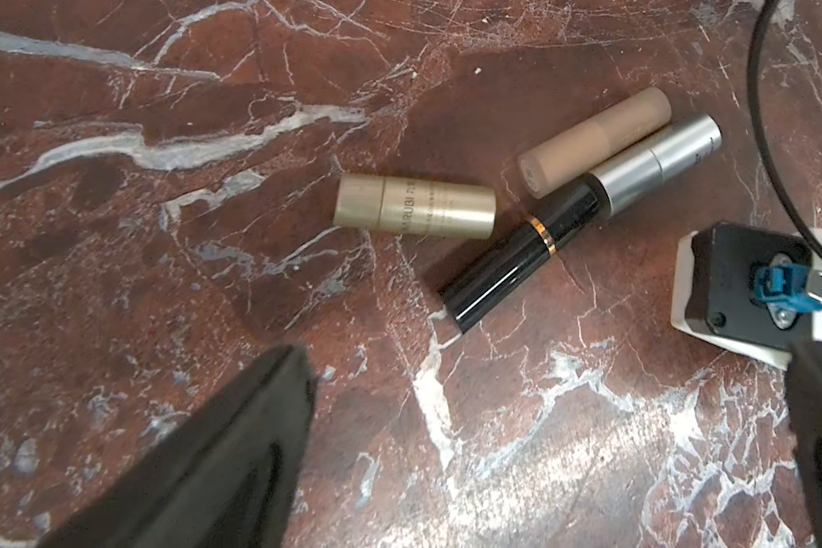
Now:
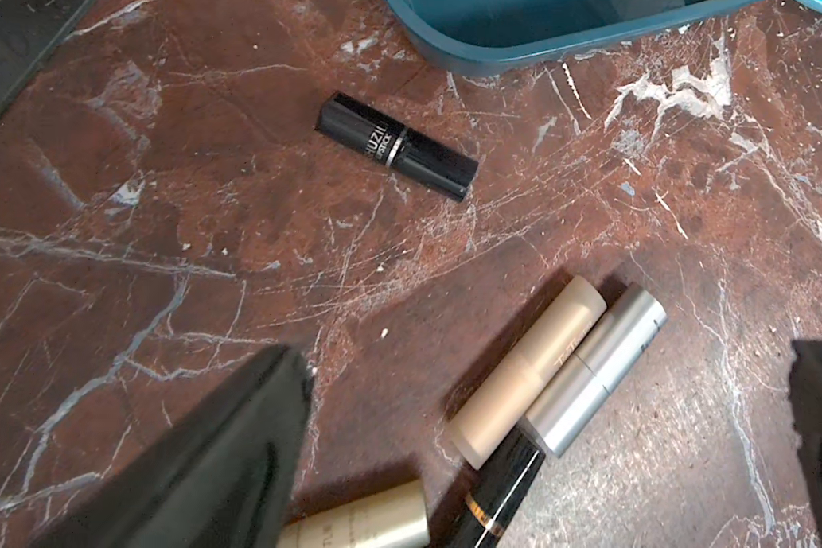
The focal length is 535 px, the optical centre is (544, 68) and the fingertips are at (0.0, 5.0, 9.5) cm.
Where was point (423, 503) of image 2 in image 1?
[495, 202]
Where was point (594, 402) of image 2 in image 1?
[653, 183]
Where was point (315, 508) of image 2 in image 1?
[396, 174]
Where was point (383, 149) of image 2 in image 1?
out of view
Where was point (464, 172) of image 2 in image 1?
out of view
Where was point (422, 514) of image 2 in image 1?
[492, 211]
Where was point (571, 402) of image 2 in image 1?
[634, 175]
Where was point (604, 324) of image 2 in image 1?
[670, 128]
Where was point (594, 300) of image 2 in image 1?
[664, 106]
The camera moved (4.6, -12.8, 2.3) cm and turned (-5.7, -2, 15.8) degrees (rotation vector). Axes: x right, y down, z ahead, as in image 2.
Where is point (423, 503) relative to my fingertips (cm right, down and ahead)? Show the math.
In image 1: (495, 202)
Lens distortion: small
Corrected for the turn = (495, 202) rotated by (5.7, 2, -15.8) degrees = (545, 153)
Shift in y = 153 - 503 = -350 px
Pixels from centre = 153 - 68 = 85 px
Depth = (focal length * move down - pixels from centre * move ahead) / shift = (535 * (-12.8) - 85 * 2.3) / (-350) = (-6848 - 195.5) / (-350) = -7043.5 / (-350) = 20.1 cm
Right of the camera ~ -4.5 cm
Down from the camera ~ 15.3 cm
From the fingertips = (right, down, depth) - fingertips = (-4.5, 15.3, 20.1) - (0.0, 5.0, 9.5) = (-4.5, 10.3, 10.6) cm
Between the fingers? no
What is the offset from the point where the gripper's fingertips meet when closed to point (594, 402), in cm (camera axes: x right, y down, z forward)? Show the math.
In image 1: (653, 183)
Lens distortion: small
Corrected for the turn = (653, 183) rotated by (5.7, 2, -15.8) degrees = (691, 94)
Shift in y = 94 - 402 = -308 px
Pixels from centre = 94 - 68 = 26 px
Depth = (focal length * move down - pixels from centre * move ahead) / shift = (535 * (-12.8) - 26 * 2.3) / (-308) = (-6848 - 59.8) / (-308) = -6907.8 / (-308) = 22.4 cm
Right of the camera ~ 2.1 cm
Down from the camera ~ 13.1 cm
From the fingertips = (right, down, depth) - fingertips = (2.1, 13.1, 22.4) - (0.0, 5.0, 9.5) = (2.1, 8.1, 12.9) cm
Between the fingers? no
